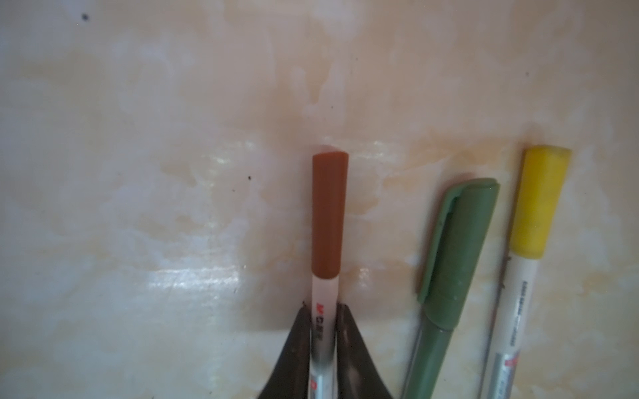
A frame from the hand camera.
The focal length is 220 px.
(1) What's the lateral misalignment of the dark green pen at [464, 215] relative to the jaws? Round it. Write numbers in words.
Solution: Five centimetres right
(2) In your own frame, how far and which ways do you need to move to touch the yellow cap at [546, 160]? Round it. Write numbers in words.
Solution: Eight centimetres right; six centimetres up; one centimetre forward
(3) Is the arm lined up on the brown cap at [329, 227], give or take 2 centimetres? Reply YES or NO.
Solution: NO
